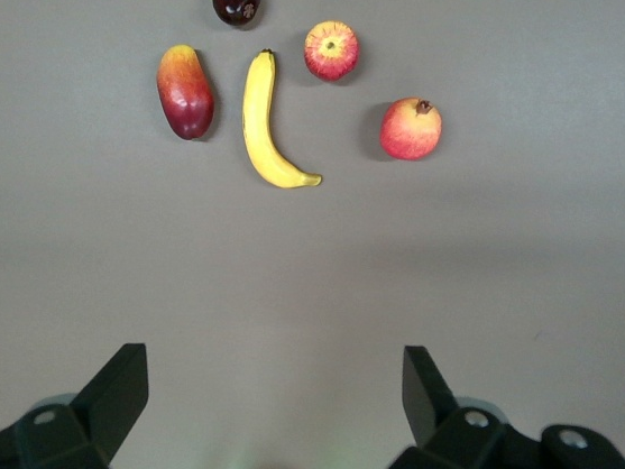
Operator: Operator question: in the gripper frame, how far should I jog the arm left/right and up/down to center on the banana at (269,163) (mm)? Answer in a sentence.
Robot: In the gripper's own frame, pointing the fingers straight at the banana at (269,163) calls for a shift of 34 mm left and 80 mm up.
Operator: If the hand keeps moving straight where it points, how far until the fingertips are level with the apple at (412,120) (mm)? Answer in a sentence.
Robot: In the pointing direction, the distance still to close between the jaws and the apple at (412,120) is 379 mm.
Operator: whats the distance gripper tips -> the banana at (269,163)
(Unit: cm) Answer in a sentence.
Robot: The banana at (269,163) is located 43.6 cm from the end effector's fingertips.
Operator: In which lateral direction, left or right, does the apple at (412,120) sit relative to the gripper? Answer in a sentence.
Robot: Compared with the jaws, the apple at (412,120) is off to the right.
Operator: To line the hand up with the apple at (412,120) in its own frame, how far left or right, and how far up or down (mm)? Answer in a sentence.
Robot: The in-plane displacement from the gripper axis to the apple at (412,120) amounts to 144 mm right and 132 mm up.
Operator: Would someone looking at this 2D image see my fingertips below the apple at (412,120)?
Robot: Yes.
